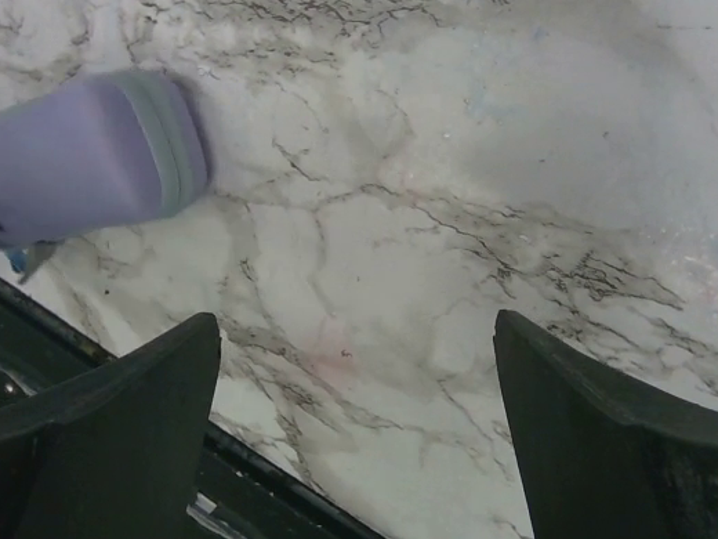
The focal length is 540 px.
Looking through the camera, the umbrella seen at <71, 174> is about 24.3 cm away.
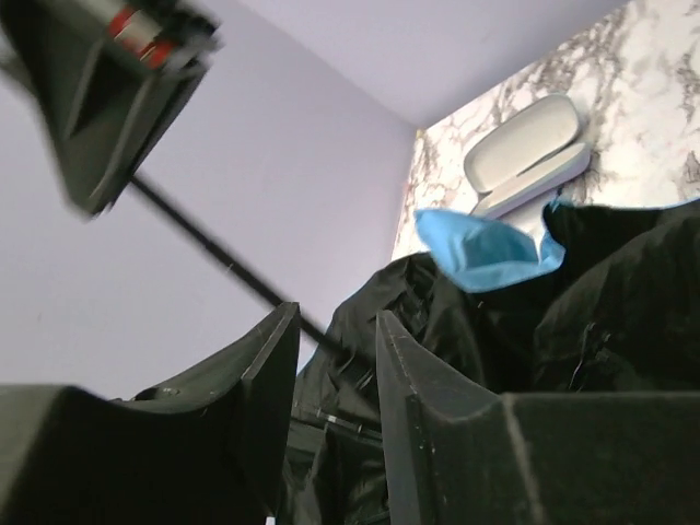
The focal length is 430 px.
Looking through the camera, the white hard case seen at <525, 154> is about 64.0 cm away.
